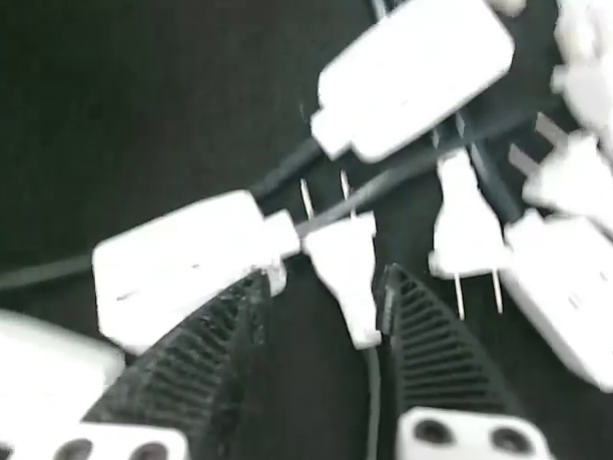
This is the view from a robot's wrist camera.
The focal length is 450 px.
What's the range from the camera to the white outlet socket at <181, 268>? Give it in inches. 5.6 inches
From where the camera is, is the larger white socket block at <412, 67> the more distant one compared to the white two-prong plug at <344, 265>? nope
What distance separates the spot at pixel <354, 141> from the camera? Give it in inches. 5.4 inches
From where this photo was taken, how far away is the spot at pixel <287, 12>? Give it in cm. 14.0 centimeters
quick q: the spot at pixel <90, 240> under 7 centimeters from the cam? nope
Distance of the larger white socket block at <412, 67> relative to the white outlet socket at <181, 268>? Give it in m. 0.090 meters
